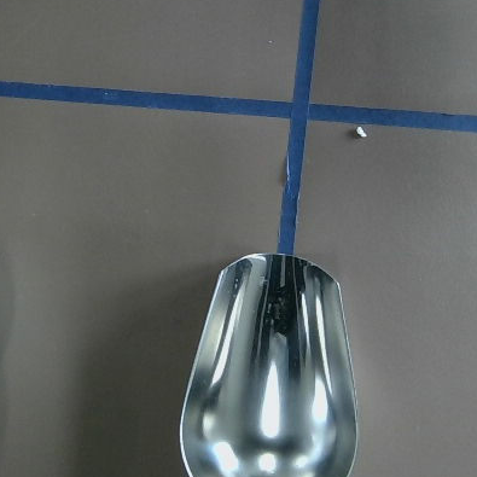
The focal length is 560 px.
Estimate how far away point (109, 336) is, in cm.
35.8
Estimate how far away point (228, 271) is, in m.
0.332
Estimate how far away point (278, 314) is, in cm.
32.8
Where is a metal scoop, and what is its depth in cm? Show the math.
Pixel: (268, 417)
Endpoints: (187, 388), (353, 388)
Size in pixels = 353 − 187 = 166 px
Actual size ≈ 9.5 cm
Distance from the camera = focal length × actual size / size in pixels = 560 × 9.5 / 166 = 32.0 cm
